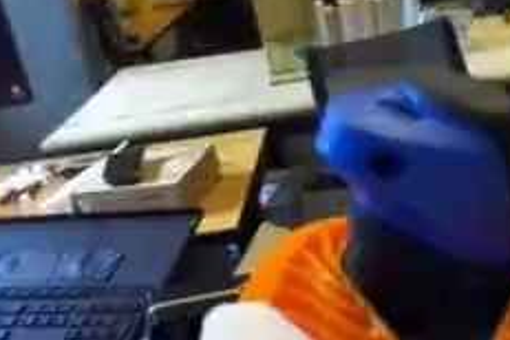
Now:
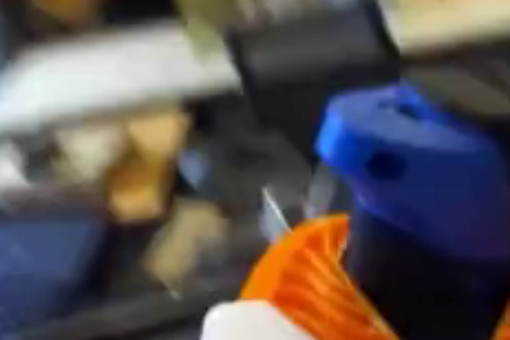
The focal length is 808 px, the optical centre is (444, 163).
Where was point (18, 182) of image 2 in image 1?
[102, 188]
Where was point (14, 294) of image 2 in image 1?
[96, 301]
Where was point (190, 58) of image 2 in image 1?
[267, 79]
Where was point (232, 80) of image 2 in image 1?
[306, 99]
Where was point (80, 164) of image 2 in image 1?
[160, 176]
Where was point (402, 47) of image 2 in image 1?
[478, 80]
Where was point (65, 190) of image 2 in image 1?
[144, 202]
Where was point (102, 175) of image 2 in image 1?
[181, 189]
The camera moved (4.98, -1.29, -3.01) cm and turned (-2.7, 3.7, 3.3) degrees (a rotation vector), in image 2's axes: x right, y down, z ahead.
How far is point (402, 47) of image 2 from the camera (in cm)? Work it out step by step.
Same point in image 1: (478, 80)
Lens distortion: small
With the camera's turn undone = (478, 80) rotated by (2.7, -3.7, -3.3) degrees = (420, 41)
Parallax in x = 420 − 402 = 18 px
Pixels from centre = 420 − 444 = -24 px
Depth = (focal length × move right − pixels from centre × move ahead) ÷ parallax = (808 × 4.98 − (-24) × (-3.01)) ÷ 18 = (4023.84 − 72.24) ÷ 18 = 3951.6 ÷ 18 = 219.5 cm
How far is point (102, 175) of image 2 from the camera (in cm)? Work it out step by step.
Same point in image 1: (181, 189)
Lens distortion: small
With the camera's turn undone = (181, 189) rotated by (2.7, -3.7, -3.3) degrees = (123, 168)
Parallax in x = 123 − 102 = 21 px
Pixels from centre = 123 − 444 = -321 px
Depth = (focal length × move right − pixels from centre × move ahead) ÷ parallax = (808 × 4.98 − (-321) × (-3.01)) ÷ 21 = (4023.84 − 966.21) ÷ 21 = 3057.63 ÷ 21 = 145.6 cm
